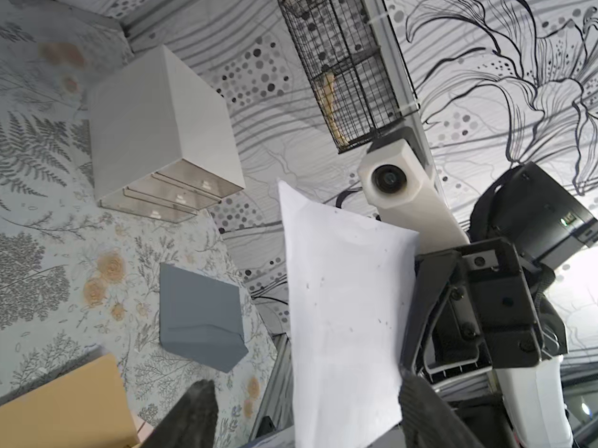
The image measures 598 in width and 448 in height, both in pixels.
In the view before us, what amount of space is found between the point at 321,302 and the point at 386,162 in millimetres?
100

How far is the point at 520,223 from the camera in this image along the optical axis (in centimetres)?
23.9

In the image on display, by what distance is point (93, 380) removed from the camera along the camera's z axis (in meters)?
0.354

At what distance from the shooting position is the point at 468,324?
0.190m

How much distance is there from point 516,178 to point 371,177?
0.136 metres

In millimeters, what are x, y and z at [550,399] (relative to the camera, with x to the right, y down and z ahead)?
(264, 172, 342)

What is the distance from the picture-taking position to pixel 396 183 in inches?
7.73

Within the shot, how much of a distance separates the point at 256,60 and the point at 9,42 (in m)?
0.382

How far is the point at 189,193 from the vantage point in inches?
18.94

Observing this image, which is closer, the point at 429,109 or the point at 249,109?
the point at 429,109

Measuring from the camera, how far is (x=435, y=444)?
6.8cm

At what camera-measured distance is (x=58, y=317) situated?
353mm

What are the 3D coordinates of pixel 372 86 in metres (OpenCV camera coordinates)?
(0.139, -0.241, 0.593)

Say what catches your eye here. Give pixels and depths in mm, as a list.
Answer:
- white drawer box [157,129]: 414 mm

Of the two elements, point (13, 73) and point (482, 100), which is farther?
point (482, 100)

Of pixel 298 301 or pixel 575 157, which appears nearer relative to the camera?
pixel 298 301

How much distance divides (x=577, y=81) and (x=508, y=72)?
0.375ft

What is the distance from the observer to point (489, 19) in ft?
1.794
